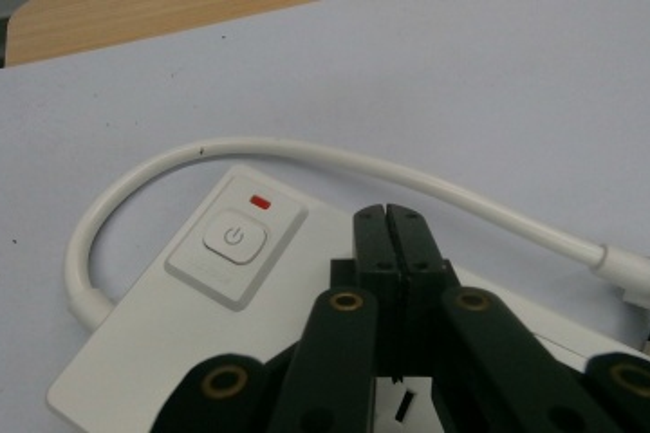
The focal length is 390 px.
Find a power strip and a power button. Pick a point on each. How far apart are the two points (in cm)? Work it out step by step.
Power strip: pixel (221, 296), depth ~ 11.1 cm
Power button: pixel (233, 237), depth ~ 11.9 cm
Gap across the image ~ 1.7 cm
Depth gap = 11.9 - 11.1 = 0.8 cm
Total distance = sqrt(gap across the image**2 + depth gap**2) = sqrt(1.7**2 + 0.8**2) = 1.9 cm
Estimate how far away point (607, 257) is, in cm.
12.0
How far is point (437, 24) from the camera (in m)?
0.207
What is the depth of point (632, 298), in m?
0.126
